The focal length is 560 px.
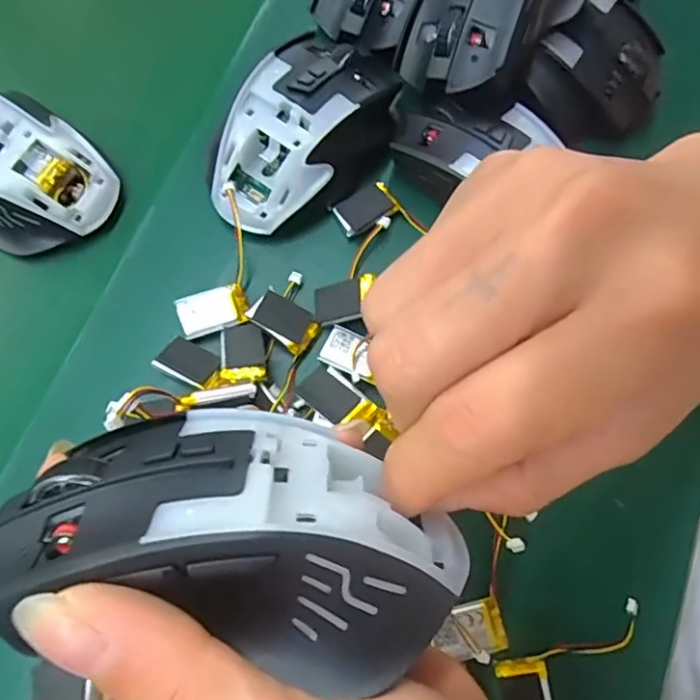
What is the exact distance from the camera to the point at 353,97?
27.6 cm

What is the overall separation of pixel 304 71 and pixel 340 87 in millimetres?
19

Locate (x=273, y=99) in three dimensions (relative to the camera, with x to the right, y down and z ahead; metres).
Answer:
(-0.037, -0.120, 0.270)

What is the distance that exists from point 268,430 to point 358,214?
0.537 ft

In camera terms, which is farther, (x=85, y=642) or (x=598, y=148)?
(x=598, y=148)

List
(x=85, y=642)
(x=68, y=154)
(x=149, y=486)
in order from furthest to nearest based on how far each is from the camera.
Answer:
(x=68, y=154), (x=149, y=486), (x=85, y=642)

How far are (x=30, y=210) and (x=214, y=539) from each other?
233 millimetres

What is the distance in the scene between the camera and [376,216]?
11.14 inches

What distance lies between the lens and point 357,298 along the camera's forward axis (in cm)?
26.1

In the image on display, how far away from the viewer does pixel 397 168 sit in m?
0.29

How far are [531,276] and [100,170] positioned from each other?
26.0 cm

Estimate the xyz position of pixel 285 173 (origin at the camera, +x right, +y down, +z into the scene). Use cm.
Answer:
(-3.1, -8.6, 27.3)

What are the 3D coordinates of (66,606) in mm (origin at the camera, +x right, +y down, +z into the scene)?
(-54, 48, 106)

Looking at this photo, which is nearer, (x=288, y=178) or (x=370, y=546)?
(x=370, y=546)

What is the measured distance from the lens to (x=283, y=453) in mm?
145

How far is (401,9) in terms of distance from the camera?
0.30m

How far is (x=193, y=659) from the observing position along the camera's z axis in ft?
0.34

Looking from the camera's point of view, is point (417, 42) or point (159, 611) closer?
point (159, 611)

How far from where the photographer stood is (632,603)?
23.8 centimetres

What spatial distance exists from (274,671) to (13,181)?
0.26m

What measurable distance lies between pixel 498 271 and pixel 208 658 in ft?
0.30

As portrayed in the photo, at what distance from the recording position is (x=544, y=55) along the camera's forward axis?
28.1 centimetres

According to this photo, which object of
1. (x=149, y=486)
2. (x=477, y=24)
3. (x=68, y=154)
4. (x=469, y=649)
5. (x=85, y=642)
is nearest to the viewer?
(x=85, y=642)
